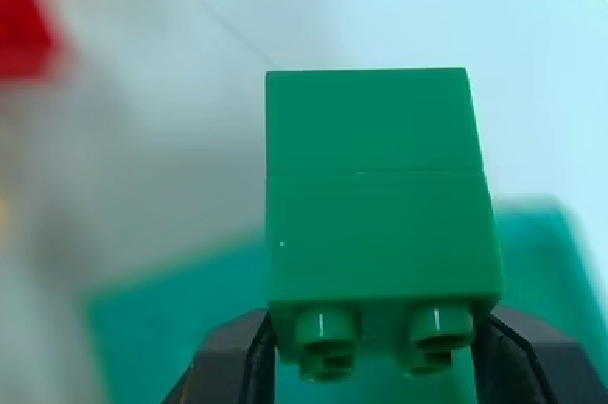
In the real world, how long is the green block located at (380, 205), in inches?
1.9in

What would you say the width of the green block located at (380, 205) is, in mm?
34mm

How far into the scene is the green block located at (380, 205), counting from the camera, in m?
0.092m

